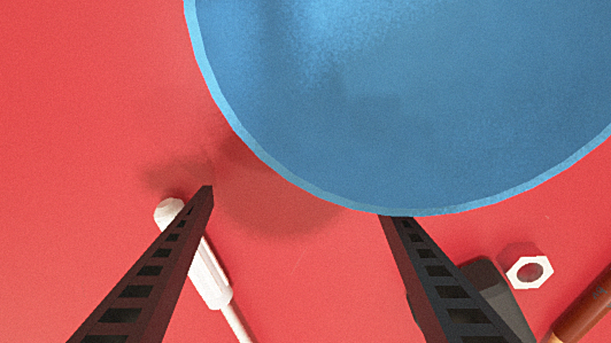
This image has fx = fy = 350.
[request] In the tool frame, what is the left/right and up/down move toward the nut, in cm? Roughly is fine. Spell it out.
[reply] Right by twelve centimetres, then down by five centimetres.
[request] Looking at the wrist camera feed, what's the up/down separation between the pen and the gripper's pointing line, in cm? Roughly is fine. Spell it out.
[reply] Down by five centimetres.
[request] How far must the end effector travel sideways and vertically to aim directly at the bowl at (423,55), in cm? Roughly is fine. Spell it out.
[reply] Right by five centimetres, then up by six centimetres.
